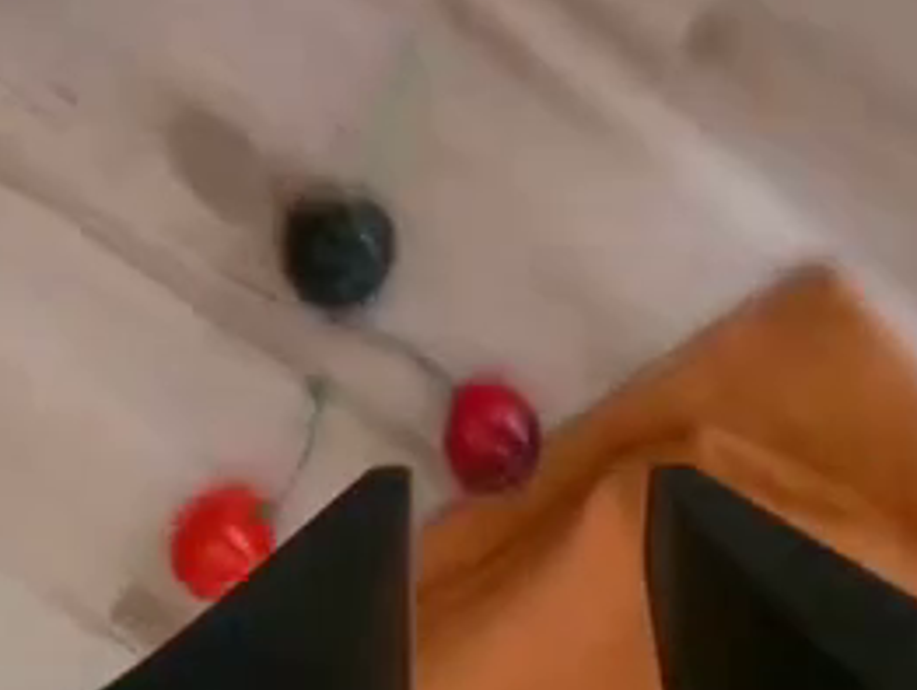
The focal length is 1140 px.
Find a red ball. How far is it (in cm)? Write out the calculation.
Position in the image: (491, 439)
Endpoints: (491, 380), (491, 492)
Apparent size = 492 − 380 = 112 px
Real size ≈ 2.4 cm
Depth = focal length × real size ÷ apparent size = 1140 × 2.4 ÷ 112 = 24.4 cm
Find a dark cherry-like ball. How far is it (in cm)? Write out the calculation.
Position in the image: (334, 243)
Endpoints: (337, 194), (337, 313)
Apparent size = 313 − 194 = 119 px
Real size ≈ 2.4 cm
Depth = focal length × real size ÷ apparent size = 1140 × 2.4 ÷ 119 = 23.0 cm
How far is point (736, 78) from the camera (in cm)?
22.2
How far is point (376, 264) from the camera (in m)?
0.224
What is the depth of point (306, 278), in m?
0.225
